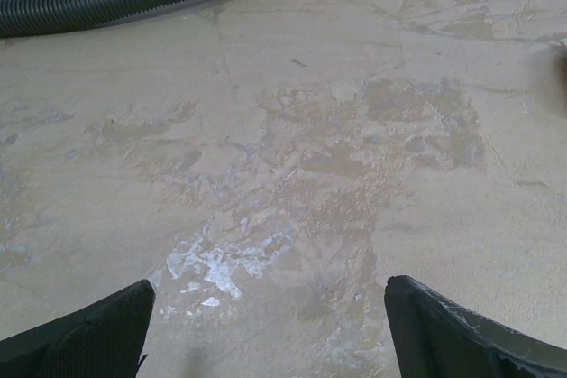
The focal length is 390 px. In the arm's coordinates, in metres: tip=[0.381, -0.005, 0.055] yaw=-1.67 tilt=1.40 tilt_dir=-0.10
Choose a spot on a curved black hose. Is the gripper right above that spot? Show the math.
Curved black hose: pixel (4, 23)
Going straight down, the gripper lands at: (280, 323)
Error right in the image ~ -0.213 m
Error up in the image ~ 0.223 m
Image right, in the arm's axes = (cos(yaw), sin(yaw)) = (cos(-1.67), sin(-1.67)) = (-0.099, -0.995)
Image up, in the arm's axes = (-sin(yaw), cos(yaw)) = (0.995, -0.099)
Move = error right * image right + error up * image up = -0.213 * (-0.099, -0.995) + 0.223 * (0.995, -0.099) = (0.243, 0.190) m
Goal = tip + move = (0.381, -0.005) + (0.243, 0.190) = (0.624, 0.185) m
Length of the move = sqrt(0.243**2 + 0.190**2) = 0.308 m
Lined up (within 0.02 m)? 0.308 >= 0.02, so no
